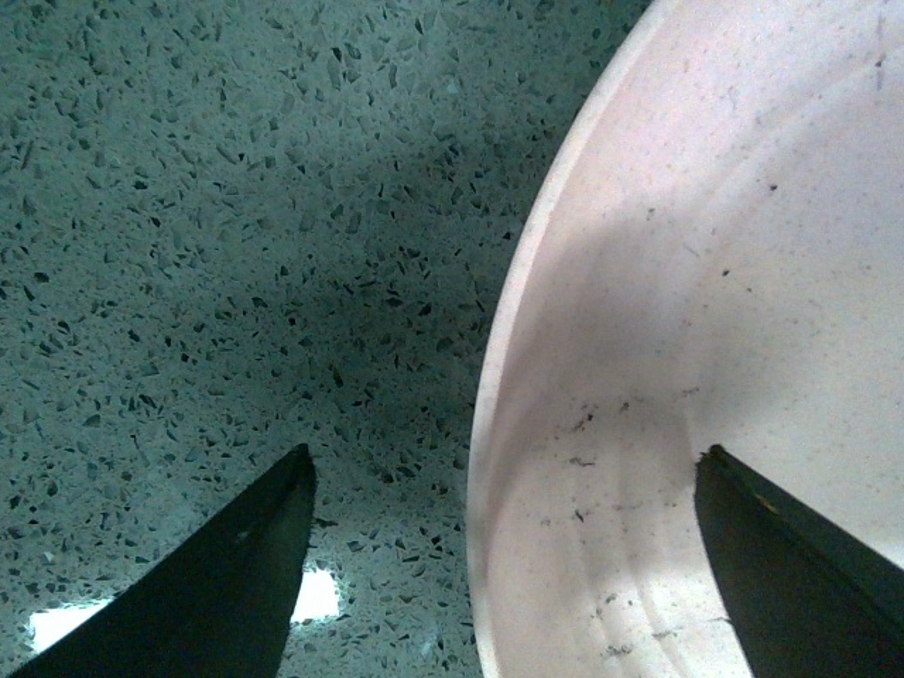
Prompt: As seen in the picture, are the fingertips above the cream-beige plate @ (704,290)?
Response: no

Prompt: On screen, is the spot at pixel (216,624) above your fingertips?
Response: no

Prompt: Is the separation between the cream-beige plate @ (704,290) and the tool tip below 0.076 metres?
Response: yes

